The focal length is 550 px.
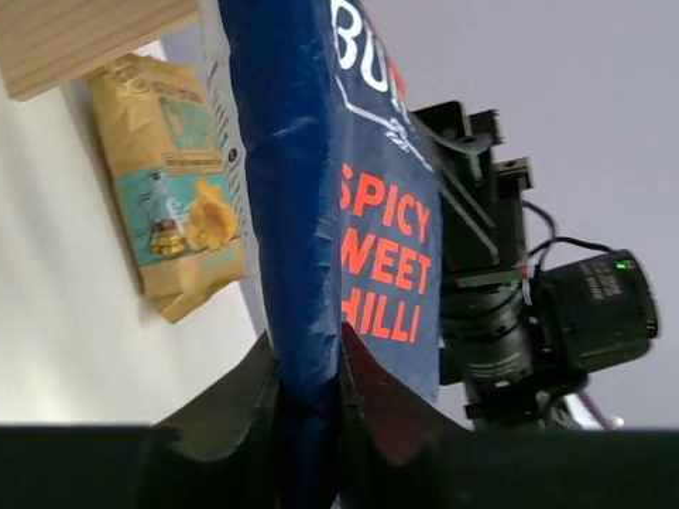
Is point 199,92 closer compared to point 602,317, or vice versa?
point 602,317

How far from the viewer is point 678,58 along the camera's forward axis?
707mm

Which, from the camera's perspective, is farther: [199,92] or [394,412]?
[199,92]

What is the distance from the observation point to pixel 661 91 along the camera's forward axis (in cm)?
71.4

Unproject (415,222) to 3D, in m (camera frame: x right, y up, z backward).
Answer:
(0.024, 0.010, -0.176)

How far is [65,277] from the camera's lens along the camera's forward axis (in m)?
0.435

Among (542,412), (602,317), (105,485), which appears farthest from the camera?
(542,412)

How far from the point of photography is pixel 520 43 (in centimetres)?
74.1

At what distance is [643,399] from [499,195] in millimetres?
601

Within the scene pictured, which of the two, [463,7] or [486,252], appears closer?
[486,252]

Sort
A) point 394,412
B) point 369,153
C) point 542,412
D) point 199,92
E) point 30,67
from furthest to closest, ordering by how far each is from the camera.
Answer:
point 199,92 → point 30,67 → point 542,412 → point 369,153 → point 394,412

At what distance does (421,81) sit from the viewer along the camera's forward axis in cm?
77.0

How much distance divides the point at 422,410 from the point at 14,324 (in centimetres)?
37.1

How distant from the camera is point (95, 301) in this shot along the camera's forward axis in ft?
1.509

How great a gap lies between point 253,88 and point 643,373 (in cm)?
80.0

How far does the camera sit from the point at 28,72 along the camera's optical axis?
431 mm

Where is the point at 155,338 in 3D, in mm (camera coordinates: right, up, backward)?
(-179, -82, -529)

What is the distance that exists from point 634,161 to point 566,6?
221mm

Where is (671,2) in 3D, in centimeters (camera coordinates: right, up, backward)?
(41.5, 31.6, -70.2)

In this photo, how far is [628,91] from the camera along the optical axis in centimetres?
72.2

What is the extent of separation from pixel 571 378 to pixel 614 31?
1.839 ft

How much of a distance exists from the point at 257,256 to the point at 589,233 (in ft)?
2.400

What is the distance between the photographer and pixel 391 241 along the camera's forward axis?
16.3cm
